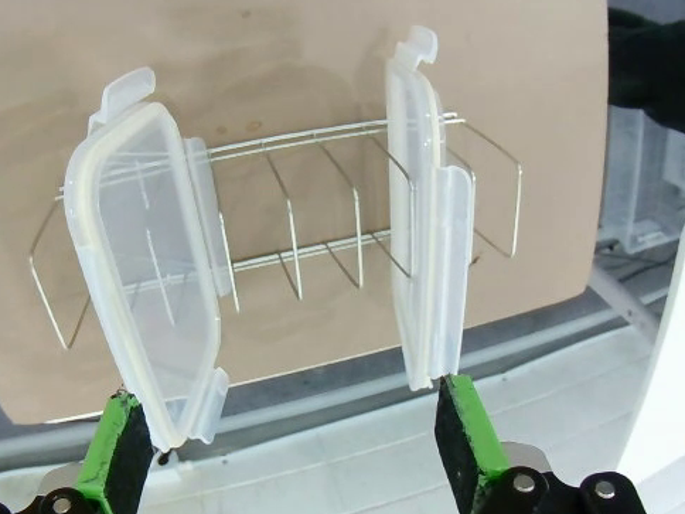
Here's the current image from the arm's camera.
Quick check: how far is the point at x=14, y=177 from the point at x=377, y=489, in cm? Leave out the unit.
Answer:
140.0
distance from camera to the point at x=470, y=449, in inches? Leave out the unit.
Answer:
4.0
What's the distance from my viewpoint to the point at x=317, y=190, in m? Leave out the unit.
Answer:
0.382
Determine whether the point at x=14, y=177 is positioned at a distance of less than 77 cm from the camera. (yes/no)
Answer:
yes
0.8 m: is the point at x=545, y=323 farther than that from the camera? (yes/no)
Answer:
yes
